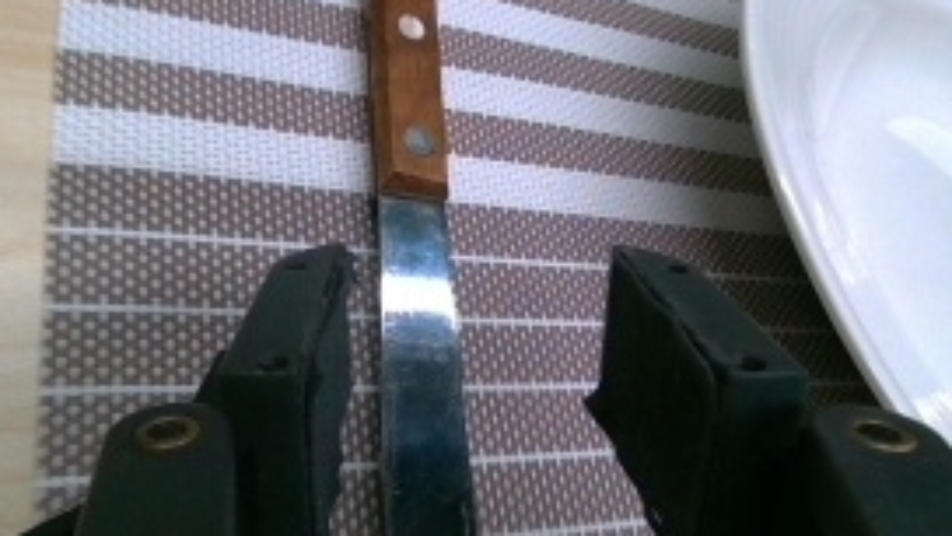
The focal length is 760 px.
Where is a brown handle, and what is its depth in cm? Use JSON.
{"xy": [407, 131], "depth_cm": 14.0}
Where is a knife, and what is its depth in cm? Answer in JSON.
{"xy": [425, 432], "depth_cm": 12.3}
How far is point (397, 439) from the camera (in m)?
0.12
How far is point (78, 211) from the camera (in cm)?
11.9
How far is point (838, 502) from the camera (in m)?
0.06
